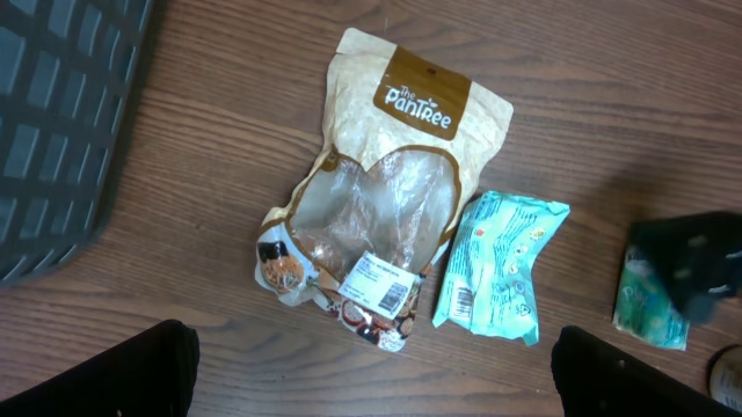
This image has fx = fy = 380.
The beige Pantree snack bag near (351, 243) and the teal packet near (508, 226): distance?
Roughly 12.0 cm.
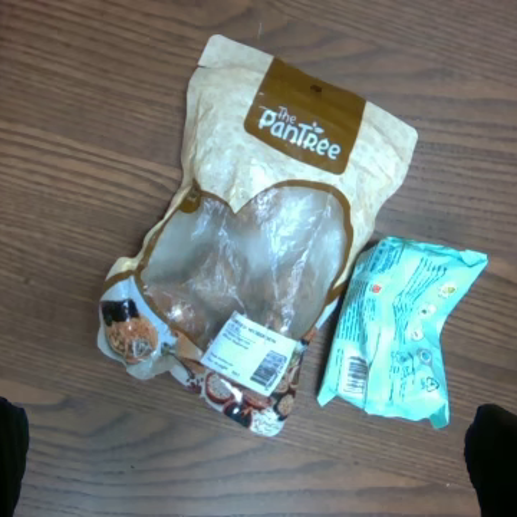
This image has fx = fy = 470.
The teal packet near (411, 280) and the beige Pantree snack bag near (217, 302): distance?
Roughly 12.0 cm.
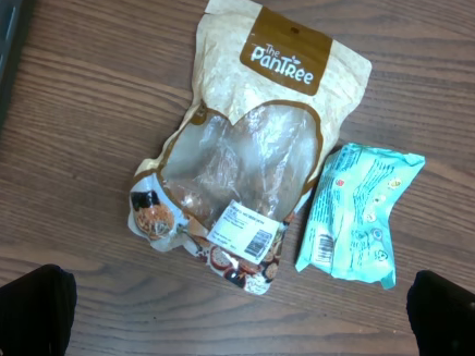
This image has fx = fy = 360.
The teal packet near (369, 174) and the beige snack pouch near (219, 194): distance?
Roughly 12.2 cm.
